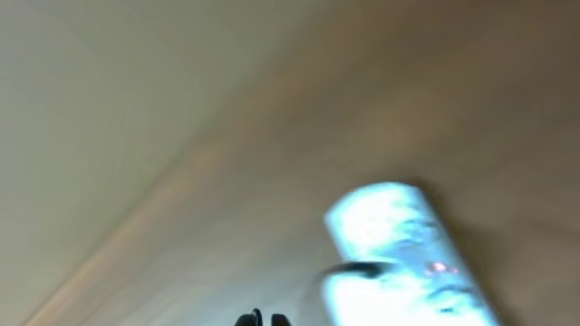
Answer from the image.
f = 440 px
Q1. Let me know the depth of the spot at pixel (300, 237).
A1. 16.7in.

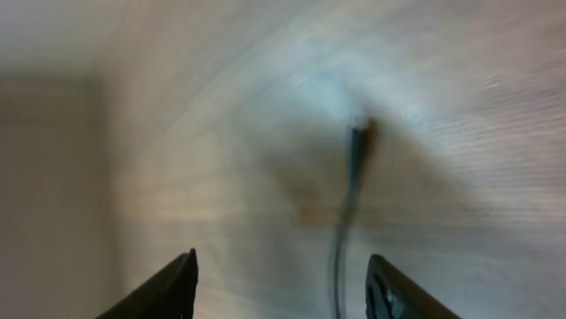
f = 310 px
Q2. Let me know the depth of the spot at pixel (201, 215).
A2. 15.2in.

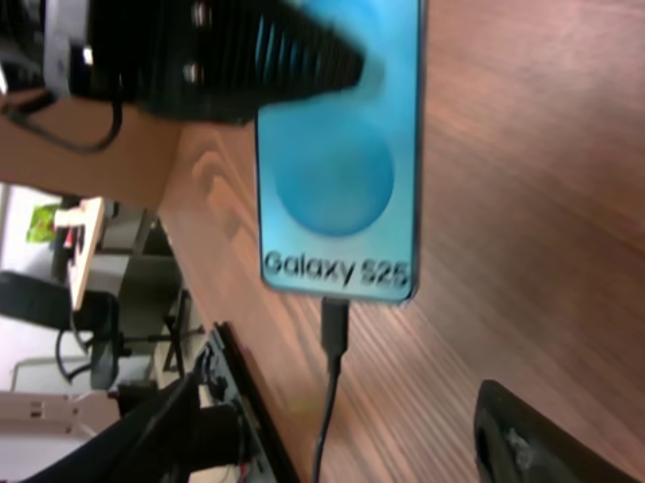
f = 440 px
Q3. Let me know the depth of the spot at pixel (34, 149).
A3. 27.5in.

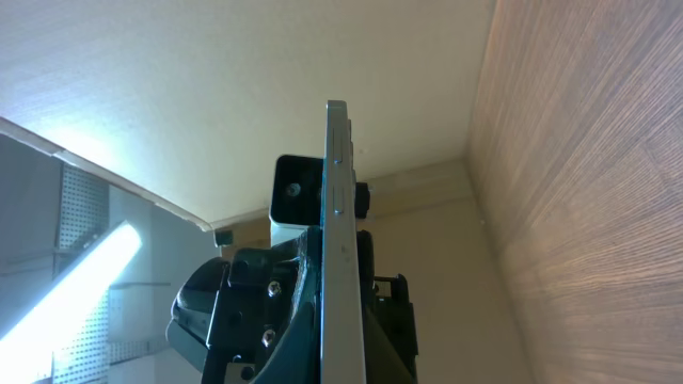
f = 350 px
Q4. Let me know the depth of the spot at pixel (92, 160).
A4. 25.3in.

